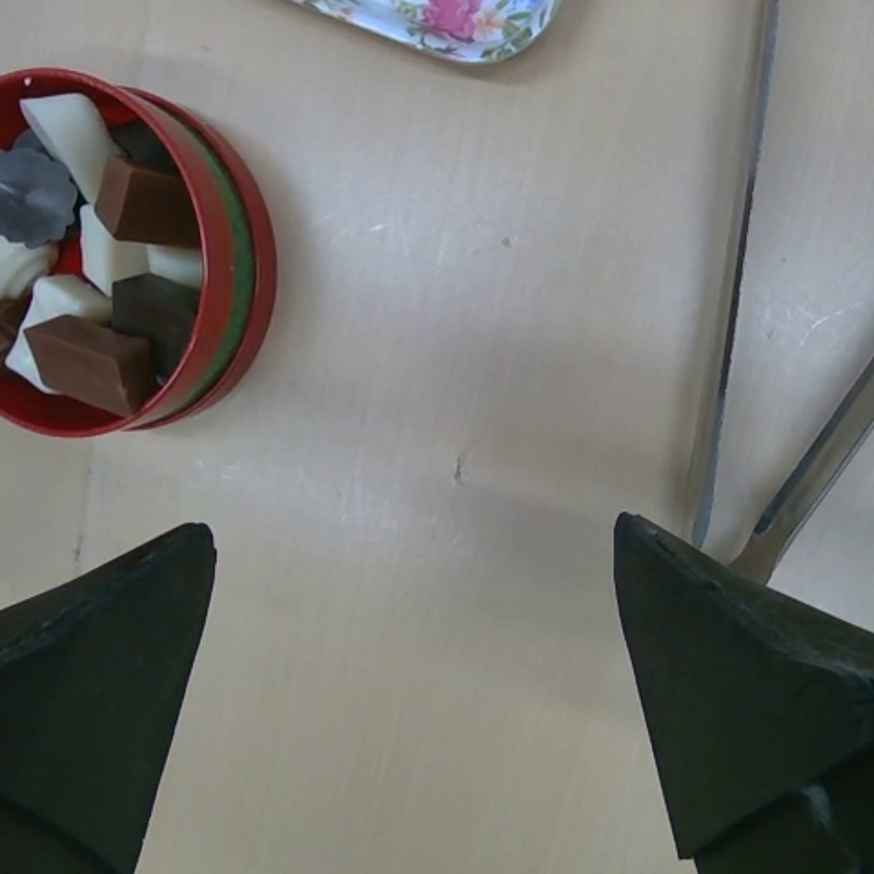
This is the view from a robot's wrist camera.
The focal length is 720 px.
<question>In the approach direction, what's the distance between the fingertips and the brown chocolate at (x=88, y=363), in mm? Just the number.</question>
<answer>70</answer>
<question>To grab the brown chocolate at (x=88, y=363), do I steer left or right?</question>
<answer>left</answer>
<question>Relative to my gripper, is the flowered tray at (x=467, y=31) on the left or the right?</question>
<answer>right</answer>
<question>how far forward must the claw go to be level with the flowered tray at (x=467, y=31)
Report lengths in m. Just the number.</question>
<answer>0.137</answer>
